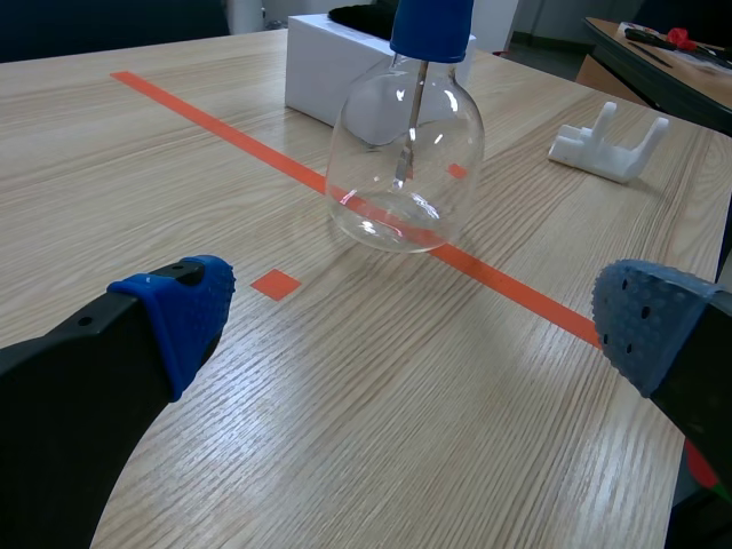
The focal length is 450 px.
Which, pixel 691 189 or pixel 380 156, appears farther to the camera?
pixel 691 189

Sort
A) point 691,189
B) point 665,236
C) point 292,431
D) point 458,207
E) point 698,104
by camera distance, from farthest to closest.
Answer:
point 698,104 → point 691,189 → point 665,236 → point 458,207 → point 292,431

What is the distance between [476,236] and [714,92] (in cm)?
80.7

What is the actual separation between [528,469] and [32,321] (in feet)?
0.76

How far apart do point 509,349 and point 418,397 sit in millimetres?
63

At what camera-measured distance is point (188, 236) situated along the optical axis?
26.6 cm

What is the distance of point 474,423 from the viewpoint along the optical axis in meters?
0.20

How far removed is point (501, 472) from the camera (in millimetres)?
186

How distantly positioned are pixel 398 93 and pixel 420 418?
0.16 metres

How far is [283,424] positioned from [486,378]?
10.1 cm

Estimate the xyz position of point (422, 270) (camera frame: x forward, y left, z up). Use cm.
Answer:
(27.8, -3.2, 0.8)

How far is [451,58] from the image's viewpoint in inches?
8.67

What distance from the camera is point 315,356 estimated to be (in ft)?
0.71

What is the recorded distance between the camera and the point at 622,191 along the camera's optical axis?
0.41 m

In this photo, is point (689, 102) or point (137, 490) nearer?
point (137, 490)

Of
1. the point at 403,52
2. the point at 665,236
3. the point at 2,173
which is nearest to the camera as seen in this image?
the point at 403,52

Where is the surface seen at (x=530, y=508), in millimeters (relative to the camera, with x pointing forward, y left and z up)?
(176, -63, -89)

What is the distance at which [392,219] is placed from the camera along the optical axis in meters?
0.25

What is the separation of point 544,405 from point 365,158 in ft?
0.51

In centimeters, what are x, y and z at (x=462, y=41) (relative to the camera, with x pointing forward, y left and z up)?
(21.8, -4.5, 11.8)

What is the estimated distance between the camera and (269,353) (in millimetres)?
212

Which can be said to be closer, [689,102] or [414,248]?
[414,248]

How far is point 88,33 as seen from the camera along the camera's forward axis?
1.784 ft
